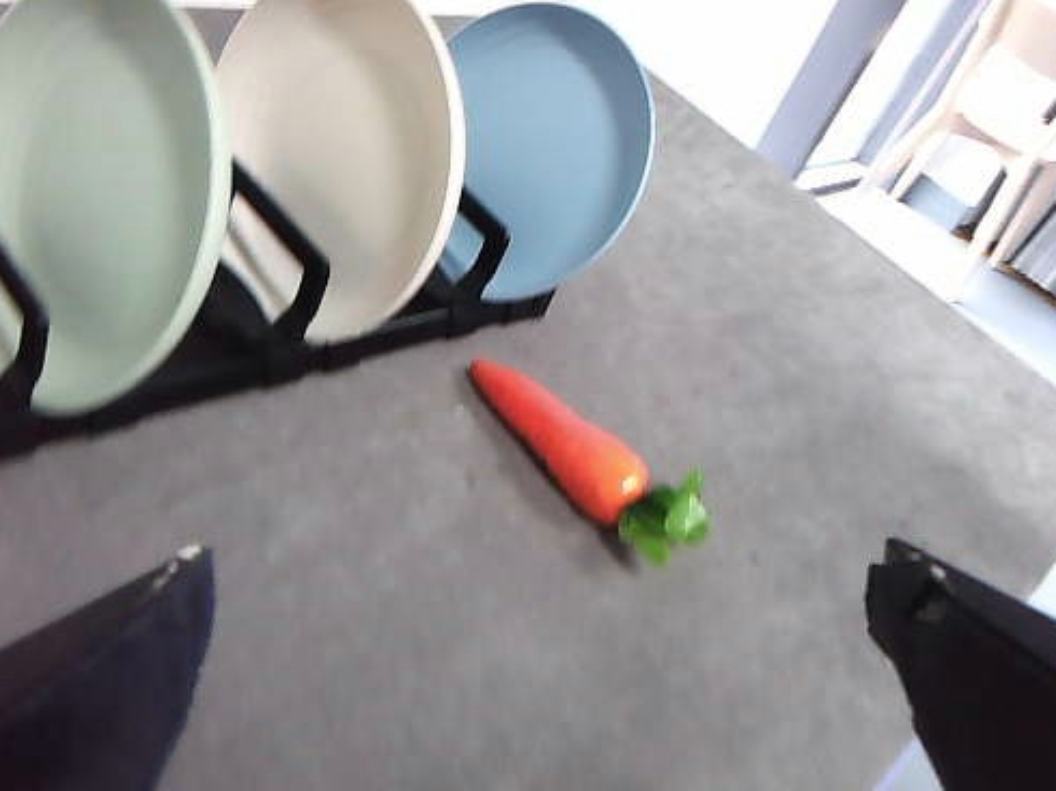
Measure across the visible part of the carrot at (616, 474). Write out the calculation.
Real span: about 17.9 cm
Edges: (469, 370), (701, 535)
Apparent span = sqrt((701 - 469)^2 + (535 - 370)^2) = 285 px
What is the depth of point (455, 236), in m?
0.66
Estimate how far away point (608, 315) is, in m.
0.74
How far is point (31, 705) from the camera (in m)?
0.09
